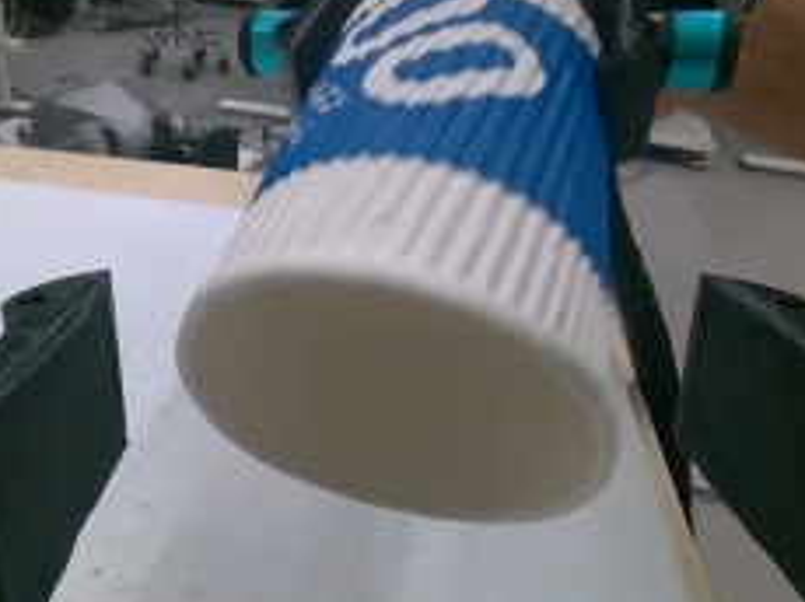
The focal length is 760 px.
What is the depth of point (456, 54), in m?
0.124
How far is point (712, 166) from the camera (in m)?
2.616
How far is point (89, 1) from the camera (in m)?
4.215
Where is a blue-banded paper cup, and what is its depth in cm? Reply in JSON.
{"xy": [397, 365], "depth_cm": 10.1}
